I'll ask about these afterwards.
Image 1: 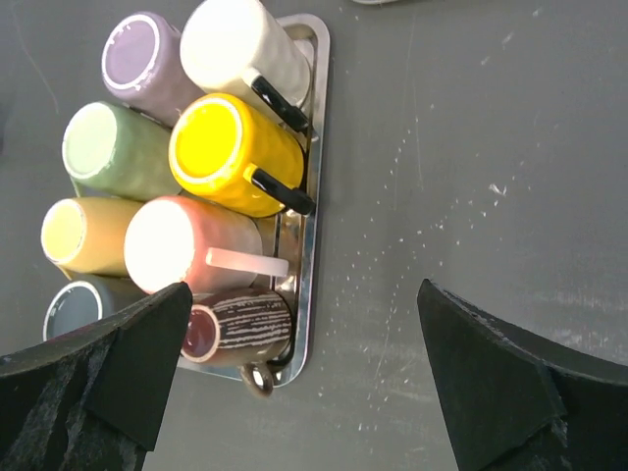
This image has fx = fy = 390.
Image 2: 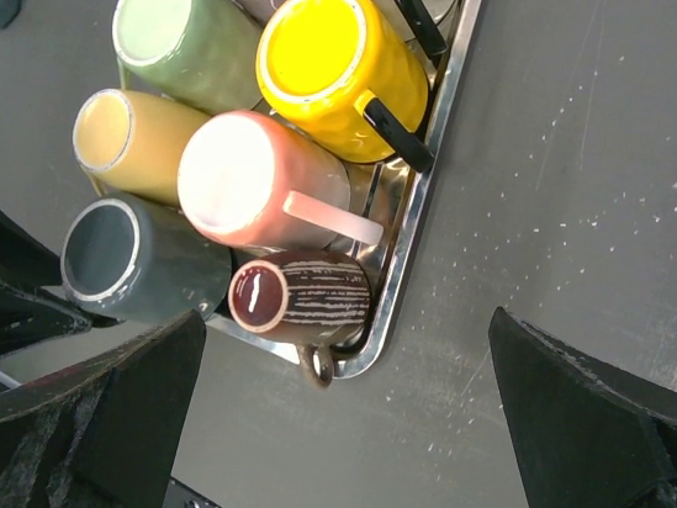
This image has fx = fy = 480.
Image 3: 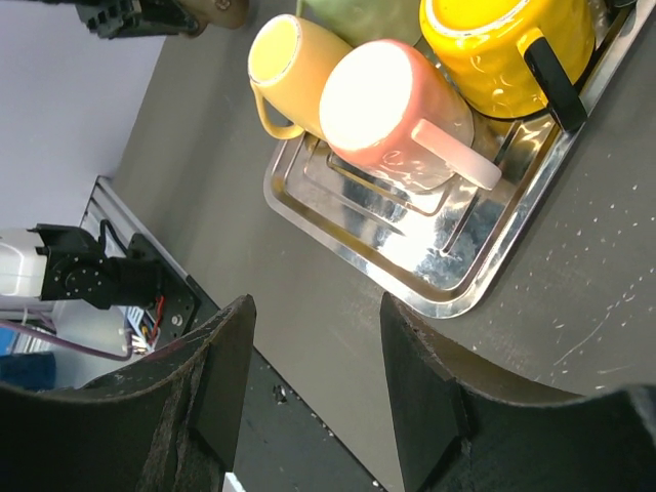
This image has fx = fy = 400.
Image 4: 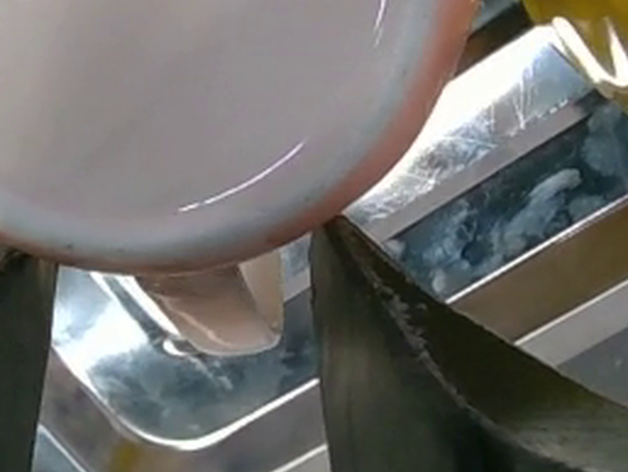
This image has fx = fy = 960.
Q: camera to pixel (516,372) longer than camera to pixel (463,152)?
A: no
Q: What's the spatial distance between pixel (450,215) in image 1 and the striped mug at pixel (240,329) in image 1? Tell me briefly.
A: Roughly 185 mm.
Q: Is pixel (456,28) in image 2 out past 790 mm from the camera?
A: no
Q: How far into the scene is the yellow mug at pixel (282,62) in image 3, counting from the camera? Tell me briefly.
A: Looks like 294 mm.
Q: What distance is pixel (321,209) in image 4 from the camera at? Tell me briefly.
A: It's roughly 110 mm from the lens.
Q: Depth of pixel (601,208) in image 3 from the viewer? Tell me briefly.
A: Somewhere near 247 mm.
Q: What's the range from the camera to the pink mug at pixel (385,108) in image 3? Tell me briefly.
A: Depth: 247 mm.
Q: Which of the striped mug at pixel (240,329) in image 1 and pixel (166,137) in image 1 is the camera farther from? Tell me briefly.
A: Pixel (166,137) in image 1.
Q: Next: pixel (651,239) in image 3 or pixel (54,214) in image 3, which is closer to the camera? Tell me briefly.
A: Pixel (651,239) in image 3 is closer.
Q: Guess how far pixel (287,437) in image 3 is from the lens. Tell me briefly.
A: Around 373 mm.
